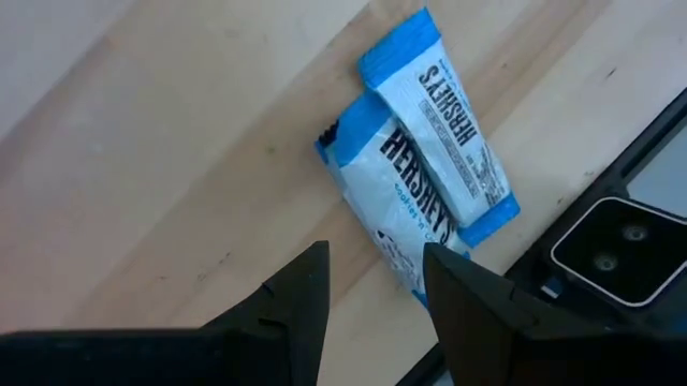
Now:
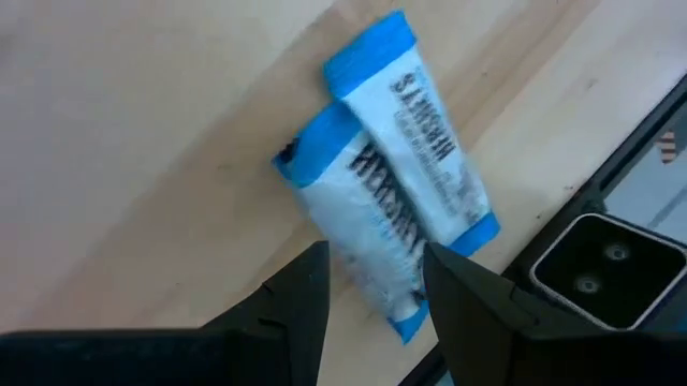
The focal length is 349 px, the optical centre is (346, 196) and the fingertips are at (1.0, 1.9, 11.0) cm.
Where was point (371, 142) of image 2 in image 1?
[399, 127]
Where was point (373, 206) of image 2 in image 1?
[400, 186]
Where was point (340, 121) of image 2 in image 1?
[373, 109]
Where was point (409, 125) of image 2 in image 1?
[433, 113]
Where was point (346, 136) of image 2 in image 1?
[377, 122]
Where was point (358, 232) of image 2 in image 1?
[387, 209]
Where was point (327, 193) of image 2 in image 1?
[361, 173]
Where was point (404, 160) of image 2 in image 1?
[428, 144]
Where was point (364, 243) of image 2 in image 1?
[392, 220]
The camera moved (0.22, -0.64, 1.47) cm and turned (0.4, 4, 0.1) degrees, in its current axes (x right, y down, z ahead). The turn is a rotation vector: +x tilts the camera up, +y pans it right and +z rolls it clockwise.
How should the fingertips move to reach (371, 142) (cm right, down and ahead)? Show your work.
Same point in image 1: (399, 127)
Lens distortion: small
Corrected for the turn = (399, 127) rotated by (-0.4, -4, -0.1) degrees = (374, 130)
Shift in y = 130 − 142 = -12 px
Pixels from centre = 130 − 196 = -66 px
Depth = (focal length × move down − pixels from centre × move ahead) / shift = (349 × (-0.64) − (-66) × 1.47) / (-12) = (-223.36 − (-97.02)) / (-12) = -126.34 / (-12) = 10.5 cm
Right of the camera = (x − centre x) × depth / focal length = (371 − 346) × 10.5 / 349 = 0.8 cm
Down from the camera = (y − centre y) × depth / focal length = (142 − 196) × 10.5 / 349 = -1.6 cm
From the fingertips = (right, down, depth) − fingertips = (0.8, -1.6, 10.5) − (1.0, 1.9, 11.0) = (-0.2, -3.5, -0.5) cm
Is that point where the fingertips would close? no
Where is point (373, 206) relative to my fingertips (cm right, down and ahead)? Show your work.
Same point in image 1: (400, 186)
Lens distortion: small
Corrected for the turn = (400, 186) rotated by (-0.4, -4, -0.1) degrees = (375, 188)
Shift in y = 188 − 206 = -18 px
Pixels from centre = 188 − 196 = -8 px
Depth = (focal length × move down − pixels from centre × move ahead) / shift = (349 × (-0.64) − (-8) × 1.47) / (-18) = (-223.36 − (-11.76)) / (-18) = -211.6 / (-18) = 11.8 cm
Right of the camera = (x − centre x) × depth / focal length = (373 − 346) × 11.8 / 349 = 0.9 cm
Down from the camera = (y − centre y) × depth / focal length = (206 − 196) × 11.8 / 349 = 0.3 cm
From the fingertips = (right, down, depth) − fingertips = (0.9, 0.3, 11.8) − (1.0, 1.9, 11.0) = (-0.1, -1.6, 0.8) cm
Is that point where the fingertips would close? maybe
